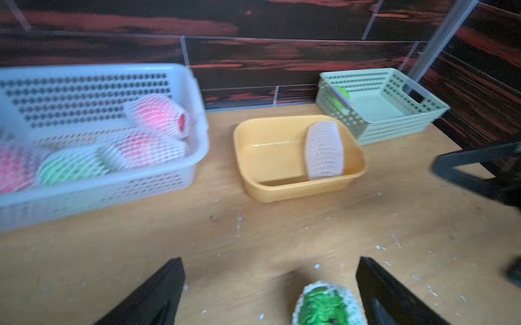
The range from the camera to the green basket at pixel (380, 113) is 55.8 centimeters.
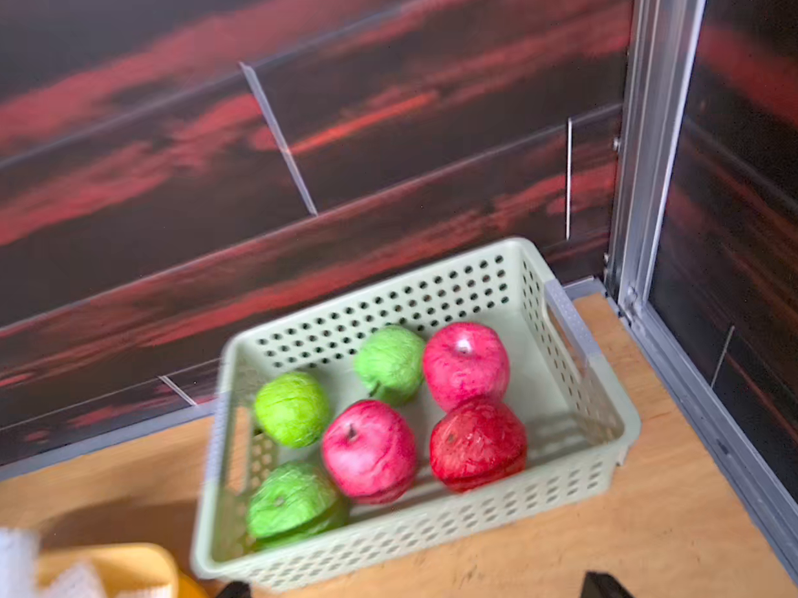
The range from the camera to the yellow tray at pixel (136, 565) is 32.8 centimeters.
